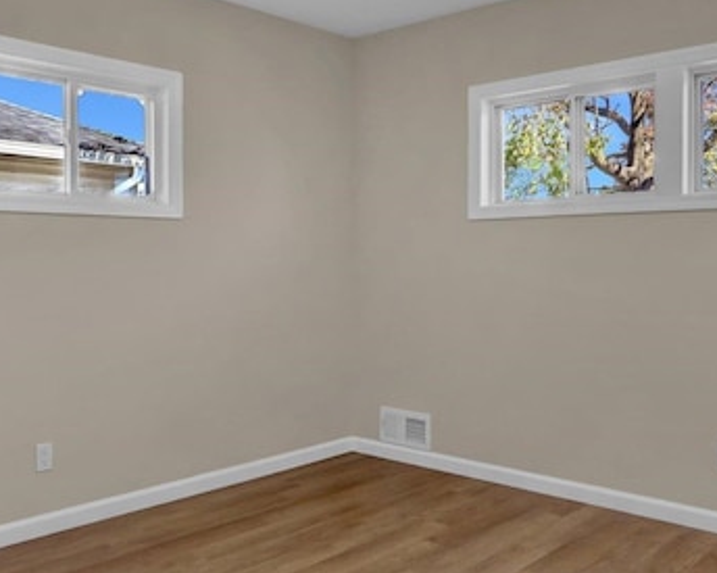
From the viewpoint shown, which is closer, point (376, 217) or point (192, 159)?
point (192, 159)

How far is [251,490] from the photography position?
13.9 feet

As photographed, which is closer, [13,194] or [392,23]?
[13,194]

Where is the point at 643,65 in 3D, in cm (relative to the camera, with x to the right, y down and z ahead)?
(143, -111, 372)

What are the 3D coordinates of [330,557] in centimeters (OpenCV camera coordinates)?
(-12, 116, 331)

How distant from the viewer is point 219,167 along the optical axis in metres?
4.29

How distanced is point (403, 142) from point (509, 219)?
0.94 metres

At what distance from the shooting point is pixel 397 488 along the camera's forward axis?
14.0 ft

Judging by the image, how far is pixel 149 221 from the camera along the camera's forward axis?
3945mm

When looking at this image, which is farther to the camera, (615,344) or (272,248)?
(272,248)

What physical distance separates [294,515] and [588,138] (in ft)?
8.24

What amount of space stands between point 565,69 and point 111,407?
2955 millimetres

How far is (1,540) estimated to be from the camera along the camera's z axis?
11.2 feet

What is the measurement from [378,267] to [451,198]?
718mm

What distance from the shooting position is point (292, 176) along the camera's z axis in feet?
15.4

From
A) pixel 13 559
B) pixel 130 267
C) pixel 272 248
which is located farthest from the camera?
pixel 272 248

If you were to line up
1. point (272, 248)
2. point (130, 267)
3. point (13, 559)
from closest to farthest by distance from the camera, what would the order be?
1. point (13, 559)
2. point (130, 267)
3. point (272, 248)

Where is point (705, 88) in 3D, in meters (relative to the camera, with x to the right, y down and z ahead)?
(1.70, -0.97, 3.64)

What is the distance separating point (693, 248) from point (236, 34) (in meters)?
2.75

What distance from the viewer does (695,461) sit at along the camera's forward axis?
3624 mm

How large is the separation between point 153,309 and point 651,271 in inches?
101

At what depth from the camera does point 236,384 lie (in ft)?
14.4

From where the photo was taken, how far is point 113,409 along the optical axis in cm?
382
